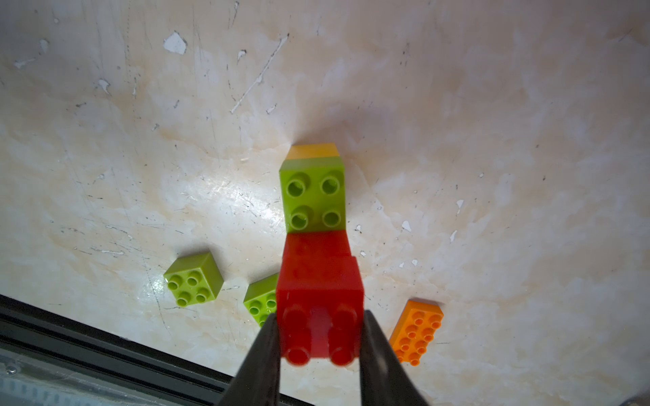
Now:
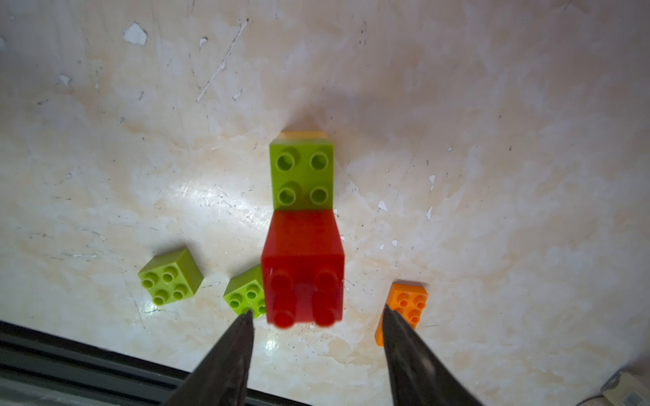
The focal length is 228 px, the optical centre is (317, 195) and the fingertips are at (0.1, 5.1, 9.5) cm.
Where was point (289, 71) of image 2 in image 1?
[326, 89]
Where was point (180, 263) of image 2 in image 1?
[204, 268]
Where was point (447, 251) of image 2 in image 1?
[467, 274]
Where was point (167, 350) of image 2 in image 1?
[184, 344]
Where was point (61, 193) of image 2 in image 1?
[93, 192]
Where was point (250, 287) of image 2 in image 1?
[270, 296]
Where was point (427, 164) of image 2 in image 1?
[456, 189]
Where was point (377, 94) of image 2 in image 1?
[413, 117]
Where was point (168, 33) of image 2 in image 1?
[208, 44]
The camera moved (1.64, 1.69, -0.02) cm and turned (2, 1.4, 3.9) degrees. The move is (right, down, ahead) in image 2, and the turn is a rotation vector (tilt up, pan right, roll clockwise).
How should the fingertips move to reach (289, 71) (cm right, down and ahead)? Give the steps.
In image 1: (326, 89)
Lens distortion: small
Corrected for the turn = (326, 89) rotated by (-2, -1.4, -3.9) degrees = (313, 98)
Disparity in y = 98 - 71 = 27 px
Pixels from centre = 98 - 195 = -97 px
Depth = (focal length × move down - pixels from centre × move ahead) / disparity = (228 × 1.69 - (-97) × (-0.02)) / 27 = (385.32 - 1.94) / 27 = 383.38 / 27 = 14.2 cm
Right of the camera ≈ -1.7 cm
Down from the camera ≈ -7.2 cm
From the fingertips = (right, down, depth) - fingertips = (-1.7, -7.2, 14.2) - (0.1, 5.1, 9.5) = (-1.8, -12.3, 4.7) cm
Between the fingers? no
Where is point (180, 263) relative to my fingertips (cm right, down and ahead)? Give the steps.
In image 1: (204, 268)
Lens distortion: small
Corrected for the turn = (204, 268) rotated by (-2, -1.4, -3.9) degrees = (201, 286)
Disparity in y = 286 - 263 = 23 px
Pixels from centre = 286 - 195 = 91 px
Depth = (focal length × move down - pixels from centre × move ahead) / disparity = (228 × 1.69 - 91 × (-0.02)) / 23 = (385.32 - (-1.82)) / 23 = 387.14 / 23 = 16.8 cm
Right of the camera ≈ -10.1 cm
Down from the camera ≈ 4.7 cm
From the fingertips = (right, down, depth) - fingertips = (-10.1, 4.7, 16.8) - (0.1, 5.1, 9.5) = (-10.2, -0.4, 7.3) cm
Between the fingers? no
